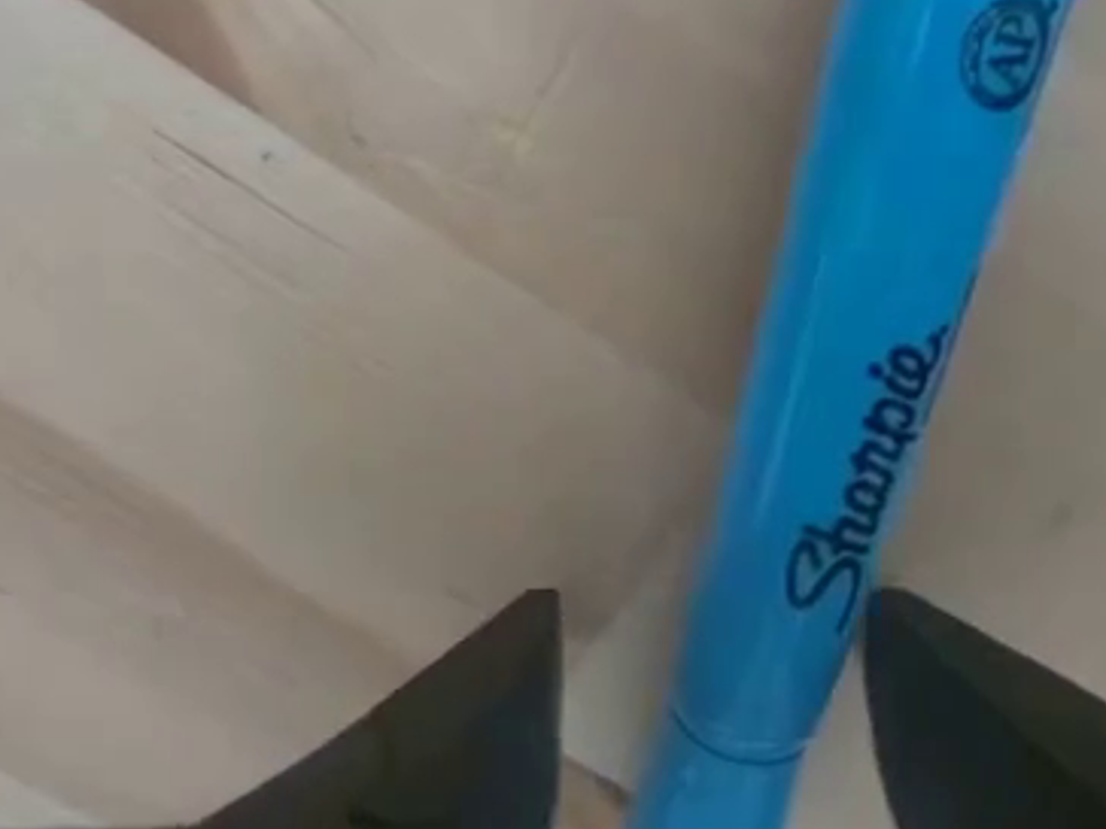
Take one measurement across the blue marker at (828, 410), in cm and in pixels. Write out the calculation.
Physical size ≈ 1.6 cm
Endpoints: (745, 388), (921, 435)
Apparent size = √((921 - 745)² + (435 - 388)²) = 182 px
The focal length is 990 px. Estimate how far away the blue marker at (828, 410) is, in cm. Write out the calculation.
Depth = focal length · physical size / apparent size = 990 · 1.6 / 182 = 8.7 cm
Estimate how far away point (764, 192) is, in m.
0.096
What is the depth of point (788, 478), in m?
0.089
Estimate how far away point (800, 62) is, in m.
0.092
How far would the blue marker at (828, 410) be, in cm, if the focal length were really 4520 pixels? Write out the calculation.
Depth = focal length · physical size / apparent size = 4520 · 1.6 / 182 = 39.7 cm
